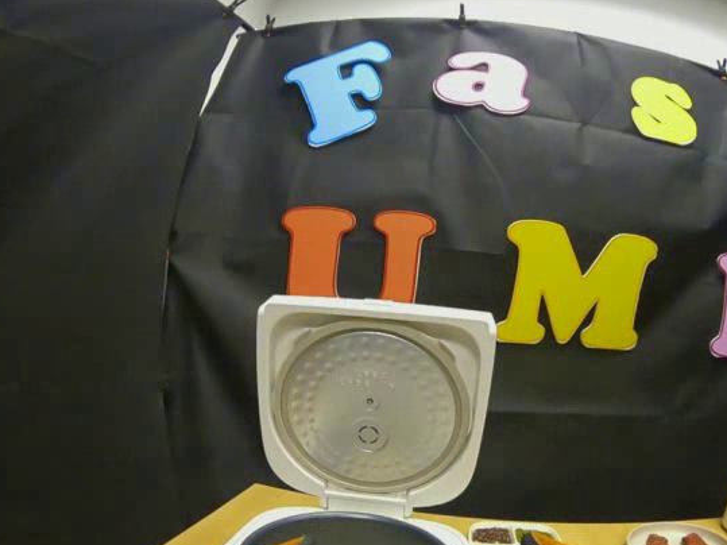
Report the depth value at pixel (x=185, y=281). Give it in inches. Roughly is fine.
35 inches.
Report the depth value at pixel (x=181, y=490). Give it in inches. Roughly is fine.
32 inches.
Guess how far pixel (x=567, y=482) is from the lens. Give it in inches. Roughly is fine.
29 inches.
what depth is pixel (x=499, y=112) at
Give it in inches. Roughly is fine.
34 inches.
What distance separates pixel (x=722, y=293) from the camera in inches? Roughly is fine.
28 inches.
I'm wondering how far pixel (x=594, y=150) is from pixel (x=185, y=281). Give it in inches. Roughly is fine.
36 inches.
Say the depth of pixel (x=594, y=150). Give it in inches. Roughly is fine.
32 inches.
